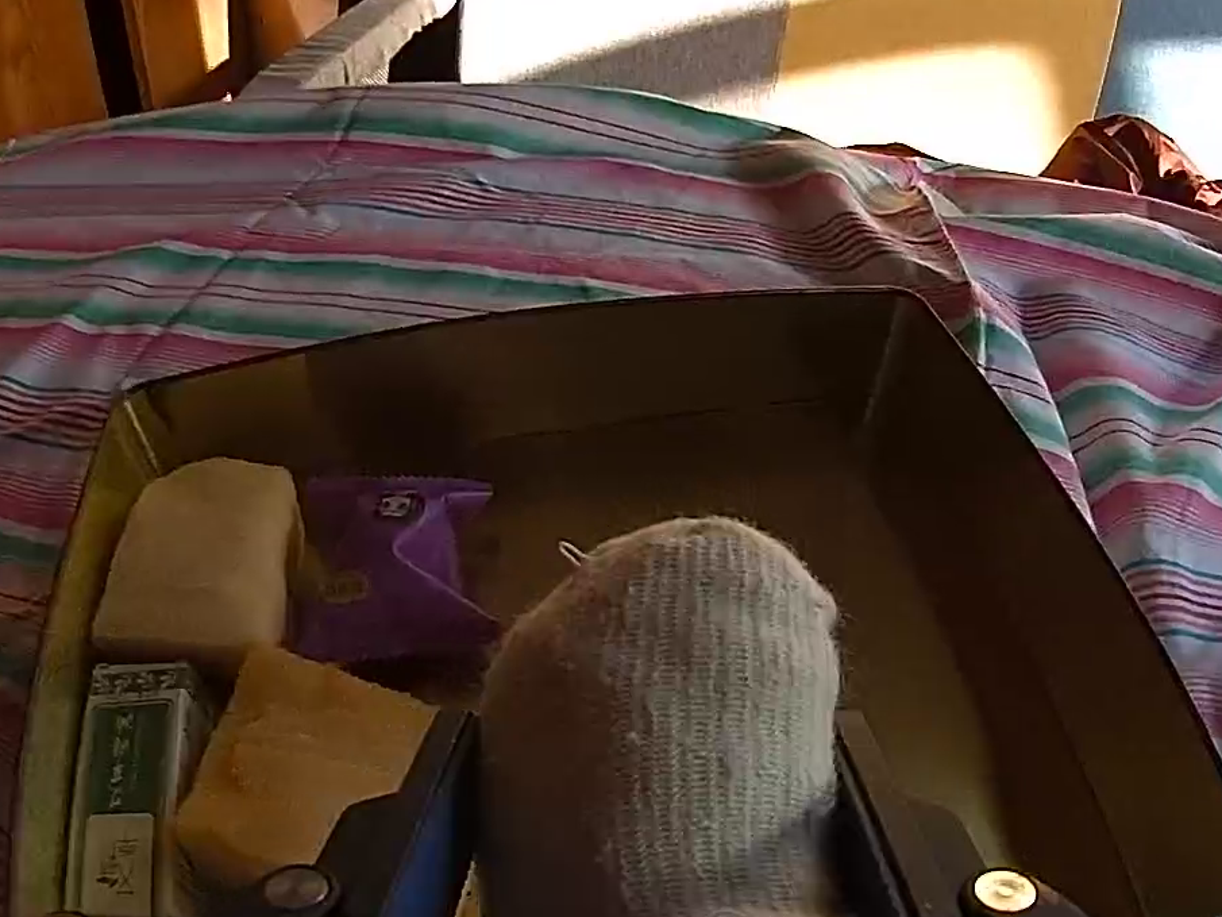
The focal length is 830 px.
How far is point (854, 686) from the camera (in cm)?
23.4
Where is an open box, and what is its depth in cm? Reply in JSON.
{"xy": [1030, 497], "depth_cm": 22.9}
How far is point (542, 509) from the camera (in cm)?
27.0
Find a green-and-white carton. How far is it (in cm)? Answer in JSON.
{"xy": [133, 782], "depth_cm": 16.5}
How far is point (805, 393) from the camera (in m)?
0.30
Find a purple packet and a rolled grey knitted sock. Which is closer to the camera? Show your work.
Purple packet: pixel (396, 580), depth ≈ 21.8 cm
Rolled grey knitted sock: pixel (673, 782), depth ≈ 9.5 cm
Depths: 9.5 < 21.8
Closer to the camera: rolled grey knitted sock
